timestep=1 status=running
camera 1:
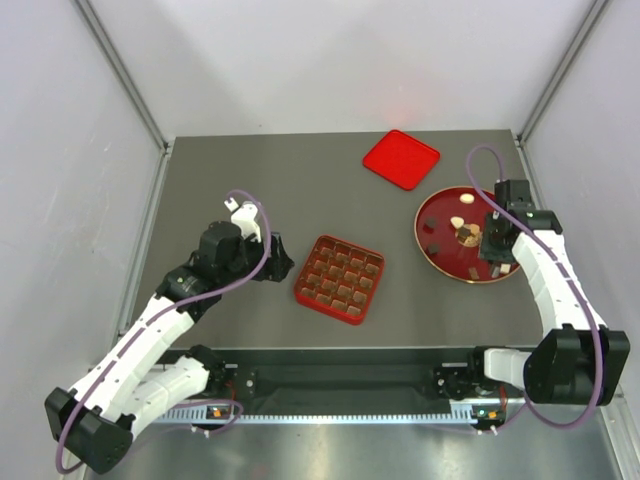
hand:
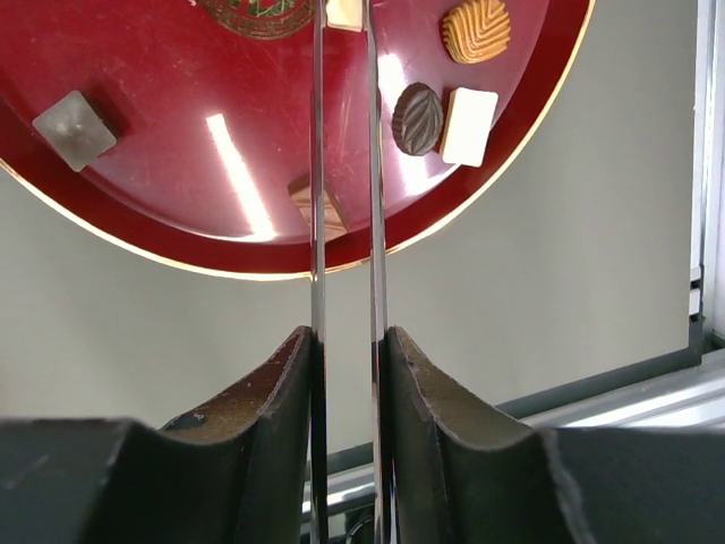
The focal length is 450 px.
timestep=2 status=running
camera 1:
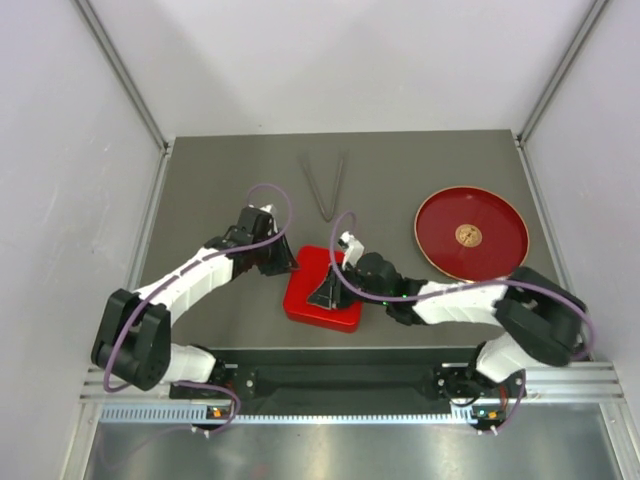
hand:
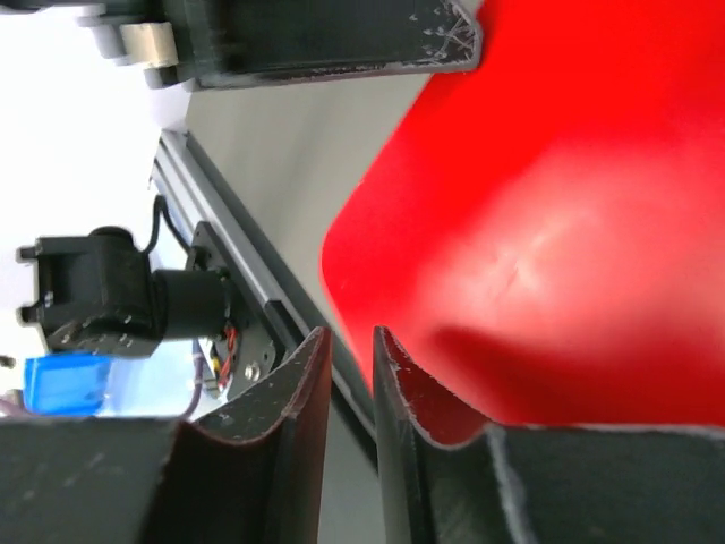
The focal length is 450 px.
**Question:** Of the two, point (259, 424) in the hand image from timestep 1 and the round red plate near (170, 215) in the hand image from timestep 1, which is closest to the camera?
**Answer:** Point (259, 424) in the hand image from timestep 1

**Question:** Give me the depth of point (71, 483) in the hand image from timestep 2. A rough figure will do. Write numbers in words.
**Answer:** Three centimetres

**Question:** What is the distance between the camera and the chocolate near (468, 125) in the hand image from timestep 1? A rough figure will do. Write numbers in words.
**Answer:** Twenty-two centimetres

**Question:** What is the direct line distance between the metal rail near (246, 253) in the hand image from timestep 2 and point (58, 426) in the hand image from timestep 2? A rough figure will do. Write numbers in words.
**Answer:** Thirty-eight centimetres

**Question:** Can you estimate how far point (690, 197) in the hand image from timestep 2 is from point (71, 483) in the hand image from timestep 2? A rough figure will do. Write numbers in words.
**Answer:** Twelve centimetres

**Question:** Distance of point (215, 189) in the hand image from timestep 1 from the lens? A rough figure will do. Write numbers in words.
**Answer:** Twenty-four centimetres

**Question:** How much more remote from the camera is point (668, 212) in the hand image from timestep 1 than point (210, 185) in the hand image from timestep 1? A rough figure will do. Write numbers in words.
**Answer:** Four centimetres

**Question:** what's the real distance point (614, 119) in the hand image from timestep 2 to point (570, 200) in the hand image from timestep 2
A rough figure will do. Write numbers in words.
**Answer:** Two centimetres

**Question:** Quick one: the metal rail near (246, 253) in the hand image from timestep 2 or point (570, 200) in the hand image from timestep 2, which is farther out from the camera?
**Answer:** The metal rail near (246, 253) in the hand image from timestep 2

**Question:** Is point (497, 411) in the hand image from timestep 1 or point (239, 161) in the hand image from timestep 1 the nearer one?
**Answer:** Point (497, 411) in the hand image from timestep 1

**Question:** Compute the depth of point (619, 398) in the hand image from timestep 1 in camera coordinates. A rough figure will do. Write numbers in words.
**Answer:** Thirty-five centimetres

